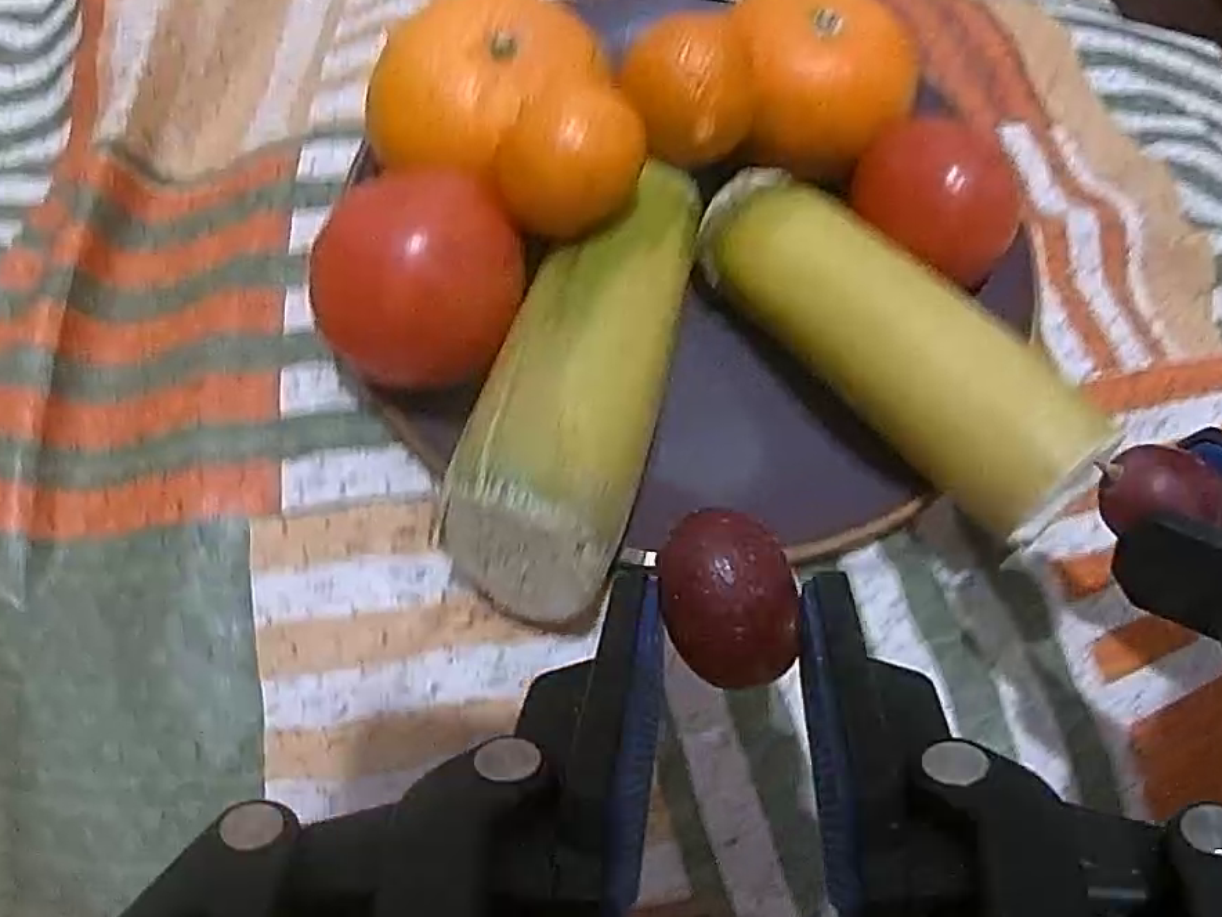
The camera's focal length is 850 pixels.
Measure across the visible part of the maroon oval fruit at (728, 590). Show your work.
True span ≈ 2.6 cm
Edges: (720, 510), (739, 690)
Apparent span = √((739 − 720)² + (690 − 510)²) = 181 px
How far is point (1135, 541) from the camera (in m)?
0.123
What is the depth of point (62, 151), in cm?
20.9
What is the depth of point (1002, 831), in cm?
6.7
